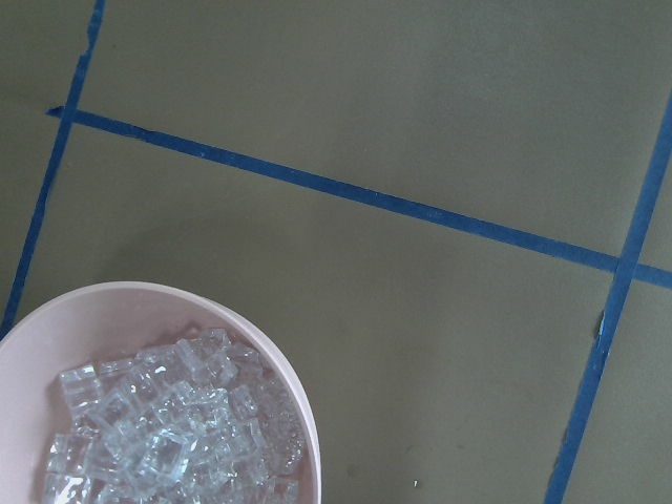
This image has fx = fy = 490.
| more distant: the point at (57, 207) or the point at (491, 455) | point at (57, 207) |
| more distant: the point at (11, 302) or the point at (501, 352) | point at (11, 302) |
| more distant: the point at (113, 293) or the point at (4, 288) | point at (4, 288) |
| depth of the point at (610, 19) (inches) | 12.0 |
